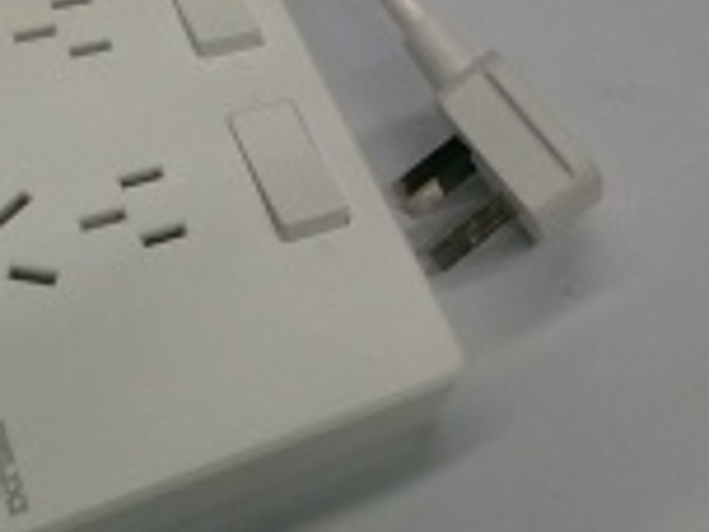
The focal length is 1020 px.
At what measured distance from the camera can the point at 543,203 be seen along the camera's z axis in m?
0.191

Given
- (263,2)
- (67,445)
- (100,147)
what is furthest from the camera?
(263,2)

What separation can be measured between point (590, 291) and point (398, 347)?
6.0 centimetres

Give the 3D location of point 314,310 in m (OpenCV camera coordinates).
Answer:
(-0.007, 0.008, 0.180)

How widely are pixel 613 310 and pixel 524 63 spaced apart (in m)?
0.067

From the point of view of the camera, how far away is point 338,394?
174mm

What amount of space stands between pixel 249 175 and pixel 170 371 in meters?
0.041

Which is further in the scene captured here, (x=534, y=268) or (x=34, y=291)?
(x=534, y=268)

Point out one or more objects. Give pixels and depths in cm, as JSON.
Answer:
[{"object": "white plastic strip", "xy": [104, 105], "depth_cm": 19.2}]

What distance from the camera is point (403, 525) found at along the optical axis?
190 mm

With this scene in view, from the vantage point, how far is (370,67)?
0.240m

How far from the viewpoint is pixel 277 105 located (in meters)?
0.198

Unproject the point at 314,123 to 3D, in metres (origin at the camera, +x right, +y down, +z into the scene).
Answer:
(-0.008, -0.028, 0.199)

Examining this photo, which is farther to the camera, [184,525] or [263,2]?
[263,2]

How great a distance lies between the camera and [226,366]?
0.567 ft

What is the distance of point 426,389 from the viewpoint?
0.583 feet

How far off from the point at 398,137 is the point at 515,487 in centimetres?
8.3

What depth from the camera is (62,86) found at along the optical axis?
0.635 feet
